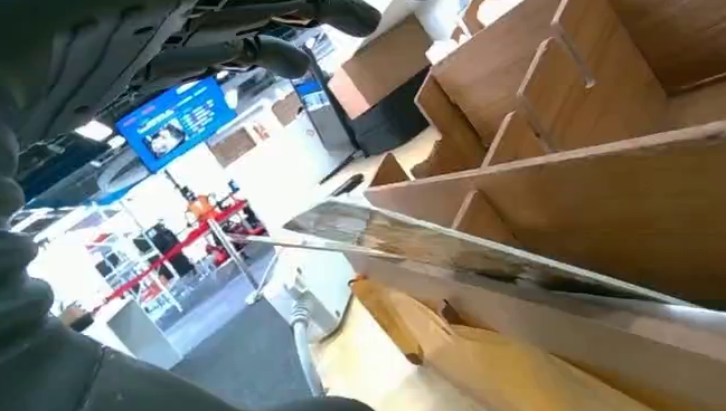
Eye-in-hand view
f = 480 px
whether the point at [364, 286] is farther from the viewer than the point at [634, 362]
Yes
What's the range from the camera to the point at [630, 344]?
About 6 cm
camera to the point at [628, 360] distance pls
About 7 cm
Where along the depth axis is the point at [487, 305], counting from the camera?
About 10 cm
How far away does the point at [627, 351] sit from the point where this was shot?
About 7 cm
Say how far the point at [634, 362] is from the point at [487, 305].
About 4 cm
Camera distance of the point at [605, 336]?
About 7 cm
